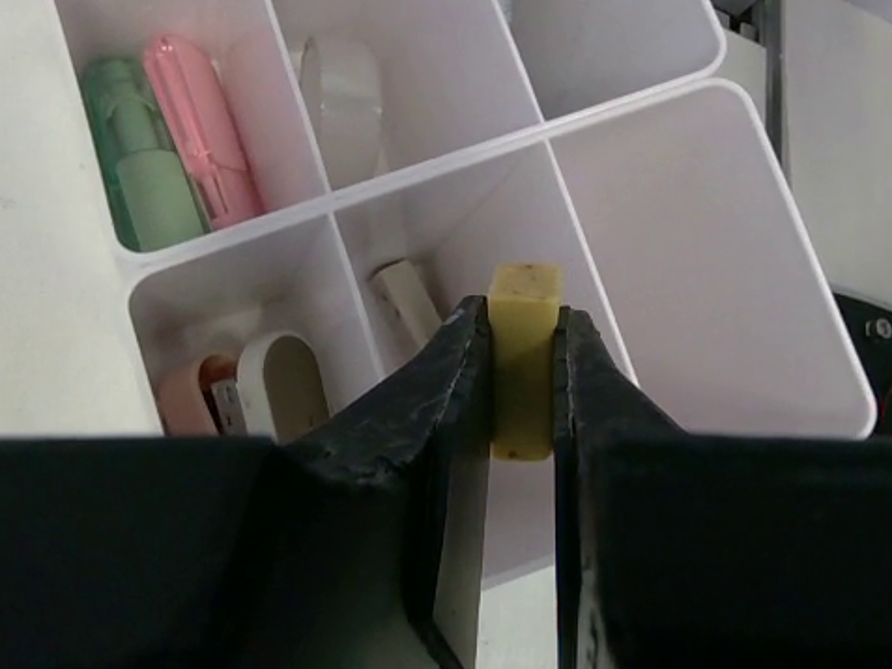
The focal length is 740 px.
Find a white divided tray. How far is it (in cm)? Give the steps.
Pixel: (561, 139)
Endpoints: (121, 271), (746, 98)
Span in pixels = √((746 − 121)² + (271 − 98)²) = 649 px
True span ≈ 15.6 cm
Depth = focal length × true span ÷ span in pixels = 740 × 15.6 ÷ 649 = 17.8 cm
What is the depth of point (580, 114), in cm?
18.1
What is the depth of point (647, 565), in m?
0.032
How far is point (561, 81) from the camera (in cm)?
24.9
